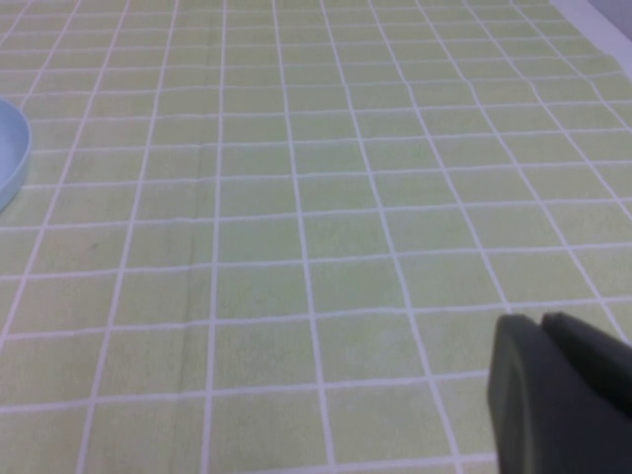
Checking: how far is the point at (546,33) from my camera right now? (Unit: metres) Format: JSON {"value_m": 0.594}
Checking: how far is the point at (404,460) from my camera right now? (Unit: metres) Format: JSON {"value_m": 0.248}
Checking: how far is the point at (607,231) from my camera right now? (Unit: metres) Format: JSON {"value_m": 0.362}
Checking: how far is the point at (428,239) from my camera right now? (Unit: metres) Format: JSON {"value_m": 0.355}
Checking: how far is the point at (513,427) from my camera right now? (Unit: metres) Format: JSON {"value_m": 0.081}
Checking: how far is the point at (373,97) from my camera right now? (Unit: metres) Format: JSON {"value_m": 0.488}
